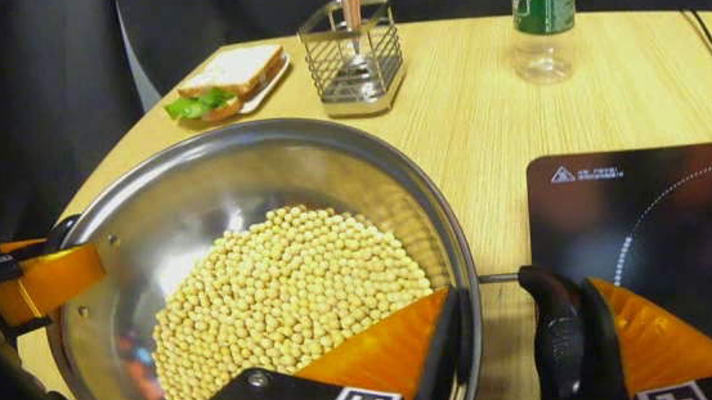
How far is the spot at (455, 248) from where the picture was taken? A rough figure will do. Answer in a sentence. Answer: The distance from the camera to the spot at (455, 248) is 16 centimetres.
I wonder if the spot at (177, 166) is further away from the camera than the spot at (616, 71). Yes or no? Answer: No.
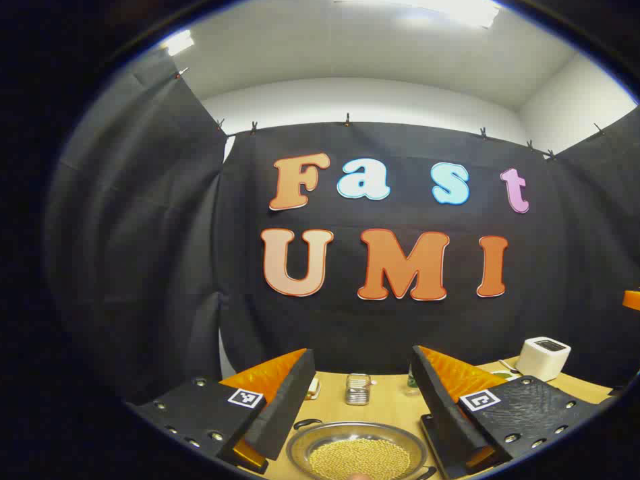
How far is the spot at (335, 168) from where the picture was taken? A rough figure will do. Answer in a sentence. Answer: The distance from the camera to the spot at (335, 168) is 91 centimetres.
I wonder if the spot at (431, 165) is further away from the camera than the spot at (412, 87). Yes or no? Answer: No.
